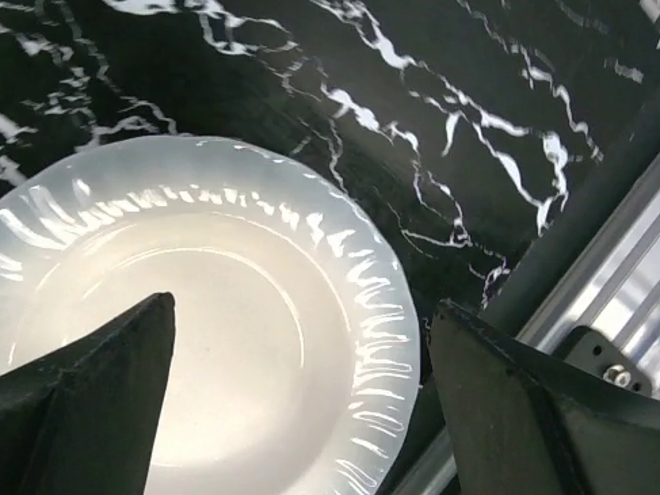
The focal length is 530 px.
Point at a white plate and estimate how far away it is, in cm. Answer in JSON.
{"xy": [294, 370], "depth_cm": 26.5}
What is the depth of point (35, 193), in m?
0.201
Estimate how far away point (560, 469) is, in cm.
7.4
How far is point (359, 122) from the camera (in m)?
0.265
